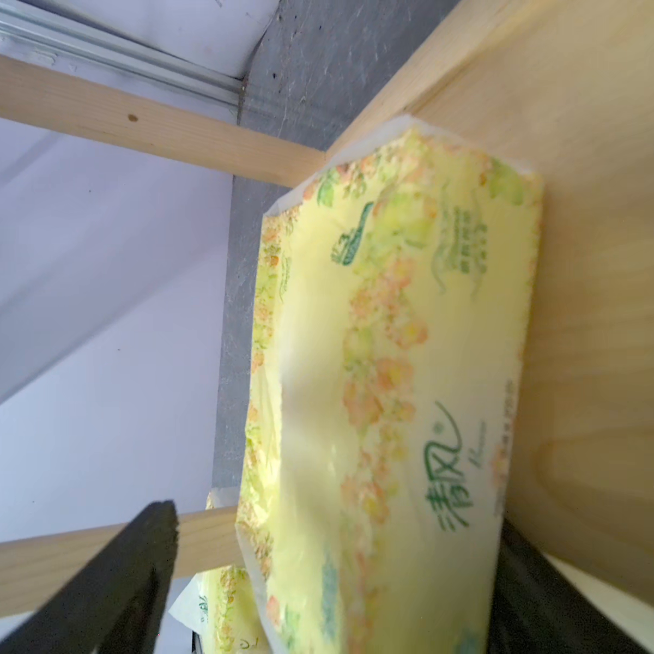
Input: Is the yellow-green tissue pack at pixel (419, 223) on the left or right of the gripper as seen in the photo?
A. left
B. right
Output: B. right
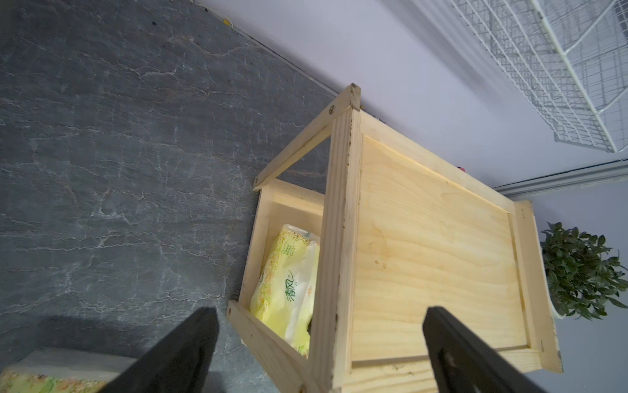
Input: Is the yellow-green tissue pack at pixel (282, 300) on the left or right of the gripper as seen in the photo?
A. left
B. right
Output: A. left
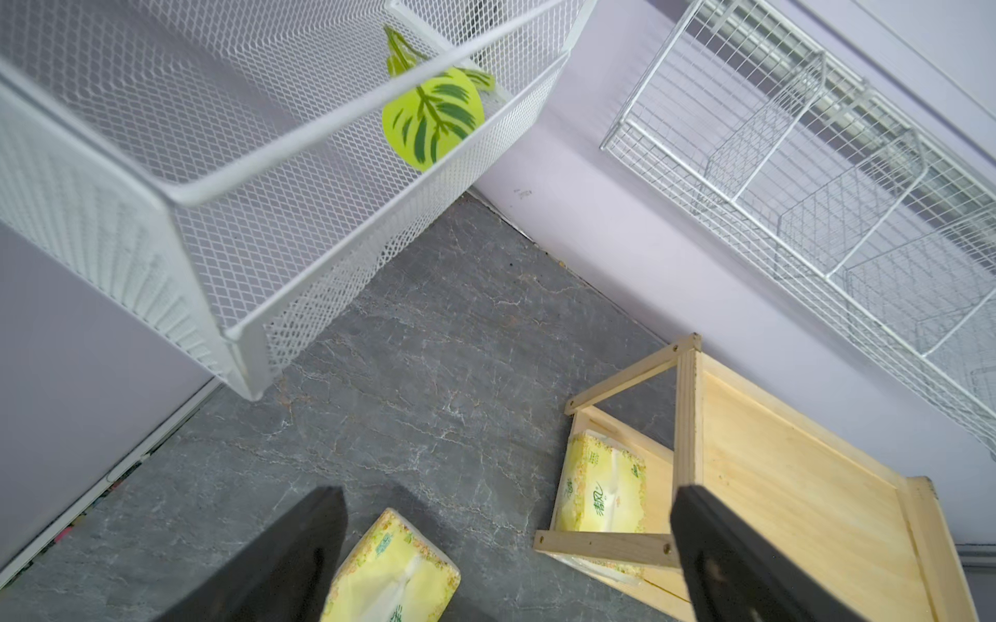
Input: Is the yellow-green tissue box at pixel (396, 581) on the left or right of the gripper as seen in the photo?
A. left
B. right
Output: A. left
